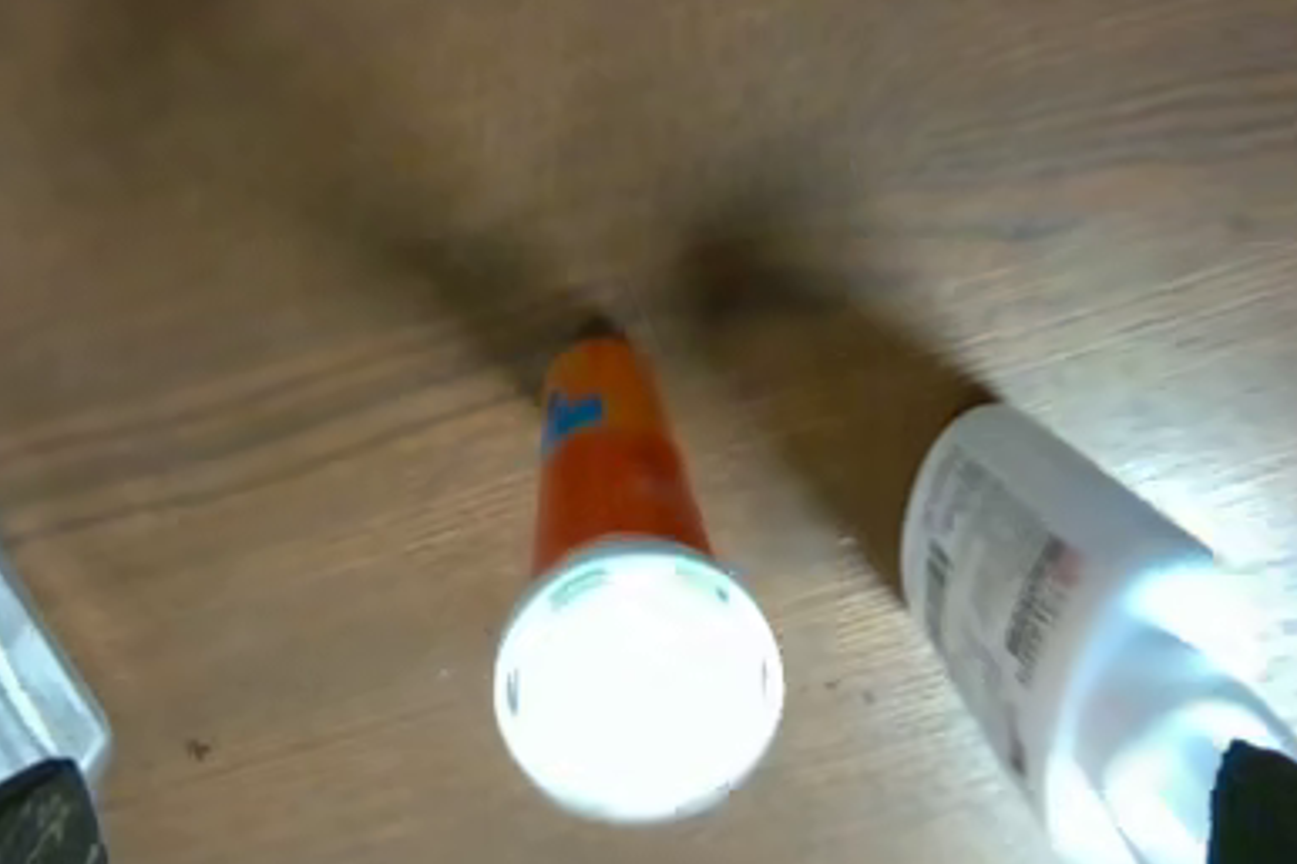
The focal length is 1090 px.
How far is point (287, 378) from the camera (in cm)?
25.8
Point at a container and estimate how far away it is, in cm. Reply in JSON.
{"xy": [1080, 610], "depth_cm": 18.4}
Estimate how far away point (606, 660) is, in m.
0.13
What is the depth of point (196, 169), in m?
0.24
